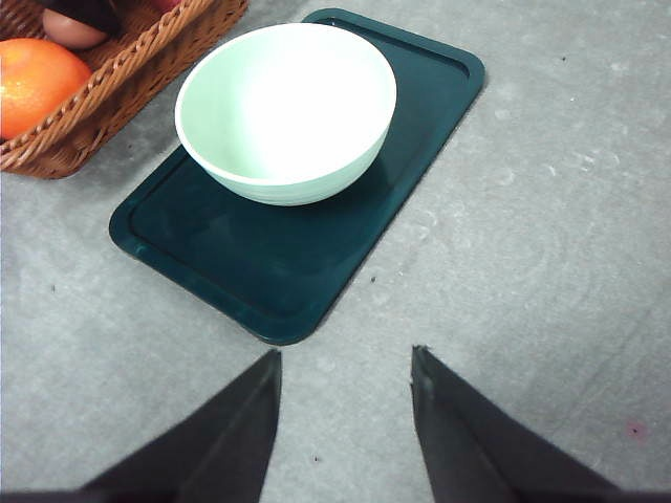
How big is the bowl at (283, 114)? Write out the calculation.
True span: about 12.8 cm
Edge pixels: (186, 77), (382, 142)
Apparent span = sqrt((382 - 186)^2 + (142 - 77)^2) = 206 px
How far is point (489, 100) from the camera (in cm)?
35.9
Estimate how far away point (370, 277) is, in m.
0.295
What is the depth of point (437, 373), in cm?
10.8
